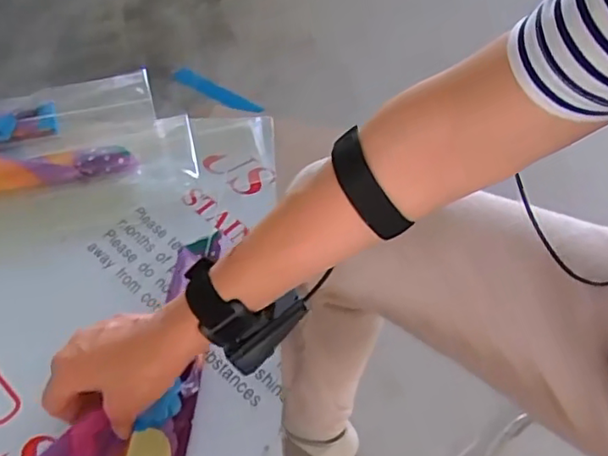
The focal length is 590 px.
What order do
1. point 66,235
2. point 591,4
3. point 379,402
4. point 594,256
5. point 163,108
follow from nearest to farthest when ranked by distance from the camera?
point 591,4, point 594,256, point 66,235, point 379,402, point 163,108

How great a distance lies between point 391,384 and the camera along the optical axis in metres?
0.971

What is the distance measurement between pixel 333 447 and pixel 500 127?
0.640 meters

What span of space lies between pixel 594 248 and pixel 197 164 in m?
0.382

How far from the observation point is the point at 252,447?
47.6cm

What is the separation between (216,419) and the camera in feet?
1.594

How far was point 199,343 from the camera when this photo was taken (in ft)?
1.346

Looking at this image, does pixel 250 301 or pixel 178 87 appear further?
pixel 178 87

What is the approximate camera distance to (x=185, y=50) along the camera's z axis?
51.81 inches

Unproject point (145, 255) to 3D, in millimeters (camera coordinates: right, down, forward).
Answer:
(-151, 26, 565)

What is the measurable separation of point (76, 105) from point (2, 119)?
3.06 inches

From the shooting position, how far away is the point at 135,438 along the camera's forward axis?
0.460 metres

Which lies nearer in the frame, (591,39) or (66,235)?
(591,39)

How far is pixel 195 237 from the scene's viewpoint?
58.3 centimetres

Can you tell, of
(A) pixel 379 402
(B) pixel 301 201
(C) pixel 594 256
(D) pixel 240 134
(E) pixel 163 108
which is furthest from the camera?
(E) pixel 163 108

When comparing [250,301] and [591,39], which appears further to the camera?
[250,301]

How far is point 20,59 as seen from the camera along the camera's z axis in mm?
1290

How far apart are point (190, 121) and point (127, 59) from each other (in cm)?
70.6

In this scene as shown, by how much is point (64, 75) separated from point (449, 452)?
3.578ft

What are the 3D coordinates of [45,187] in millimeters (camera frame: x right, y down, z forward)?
(-264, -41, 601)

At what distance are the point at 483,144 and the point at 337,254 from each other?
0.396 ft

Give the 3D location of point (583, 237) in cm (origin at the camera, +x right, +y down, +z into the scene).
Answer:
(23.1, 0.8, 49.6)

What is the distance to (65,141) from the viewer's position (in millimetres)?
626
